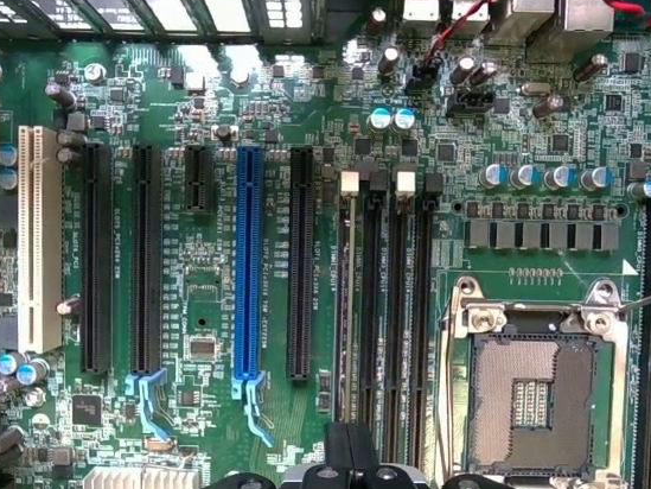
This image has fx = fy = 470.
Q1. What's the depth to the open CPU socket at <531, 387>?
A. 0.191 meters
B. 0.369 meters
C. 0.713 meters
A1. A

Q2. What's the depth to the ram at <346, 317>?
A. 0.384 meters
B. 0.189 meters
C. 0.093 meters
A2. B

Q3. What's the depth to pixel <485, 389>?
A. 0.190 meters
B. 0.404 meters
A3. A

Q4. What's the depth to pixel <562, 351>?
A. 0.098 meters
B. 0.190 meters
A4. B

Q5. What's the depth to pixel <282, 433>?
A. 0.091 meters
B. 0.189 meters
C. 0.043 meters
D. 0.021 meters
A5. B

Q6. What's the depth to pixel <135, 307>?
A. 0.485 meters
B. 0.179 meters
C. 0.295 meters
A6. B

